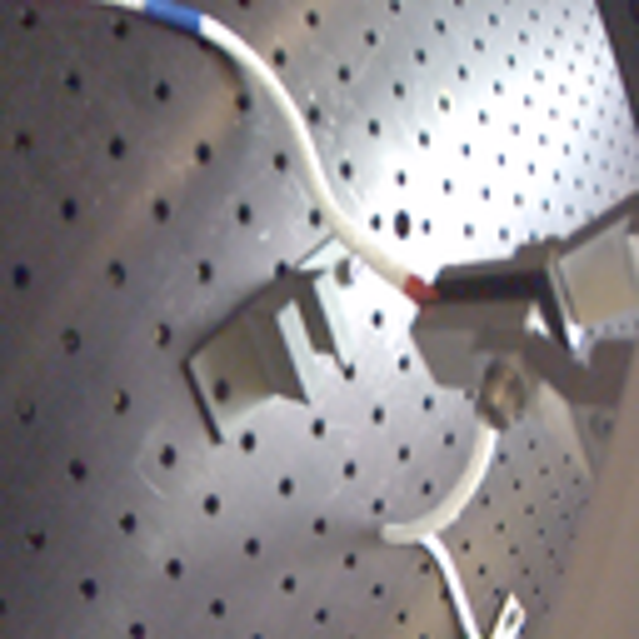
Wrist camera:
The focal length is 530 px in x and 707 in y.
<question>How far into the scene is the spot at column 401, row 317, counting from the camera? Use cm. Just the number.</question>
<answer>25.7</answer>
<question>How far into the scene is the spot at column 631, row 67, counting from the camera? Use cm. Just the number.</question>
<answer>68.3</answer>
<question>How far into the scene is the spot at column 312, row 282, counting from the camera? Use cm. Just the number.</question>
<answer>19.5</answer>
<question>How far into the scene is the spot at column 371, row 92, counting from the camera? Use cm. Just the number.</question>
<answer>24.1</answer>
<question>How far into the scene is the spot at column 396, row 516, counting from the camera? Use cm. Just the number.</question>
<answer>26.0</answer>
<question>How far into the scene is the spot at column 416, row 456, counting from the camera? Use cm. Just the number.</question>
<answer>26.6</answer>
